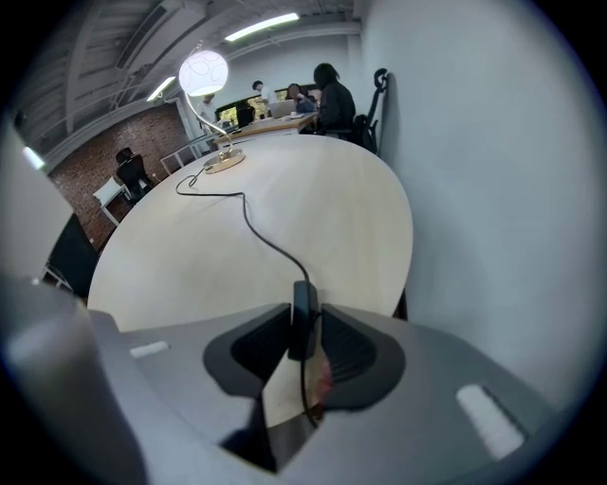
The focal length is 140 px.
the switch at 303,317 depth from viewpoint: 10 centimetres
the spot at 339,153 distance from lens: 36 centimetres
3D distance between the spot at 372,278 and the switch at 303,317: 8 centimetres
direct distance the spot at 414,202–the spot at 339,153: 60 centimetres
